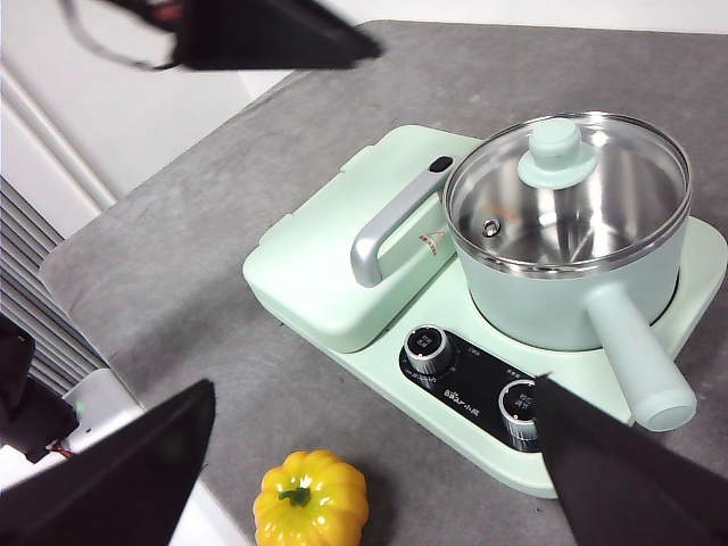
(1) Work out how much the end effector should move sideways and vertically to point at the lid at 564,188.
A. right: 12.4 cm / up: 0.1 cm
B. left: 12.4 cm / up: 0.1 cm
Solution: A
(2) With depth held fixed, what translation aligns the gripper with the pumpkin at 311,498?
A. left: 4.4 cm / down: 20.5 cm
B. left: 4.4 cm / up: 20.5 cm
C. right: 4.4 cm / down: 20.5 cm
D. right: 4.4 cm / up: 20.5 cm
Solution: A
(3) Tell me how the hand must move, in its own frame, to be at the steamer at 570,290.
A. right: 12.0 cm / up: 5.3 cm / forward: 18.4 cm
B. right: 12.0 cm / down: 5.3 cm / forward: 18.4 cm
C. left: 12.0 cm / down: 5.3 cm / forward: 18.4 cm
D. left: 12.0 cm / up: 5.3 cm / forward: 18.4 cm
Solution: B
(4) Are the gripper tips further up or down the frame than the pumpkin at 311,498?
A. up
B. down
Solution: A
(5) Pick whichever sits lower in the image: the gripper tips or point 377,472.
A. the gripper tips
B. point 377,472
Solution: B
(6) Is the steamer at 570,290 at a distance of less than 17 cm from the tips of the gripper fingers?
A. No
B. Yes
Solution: A
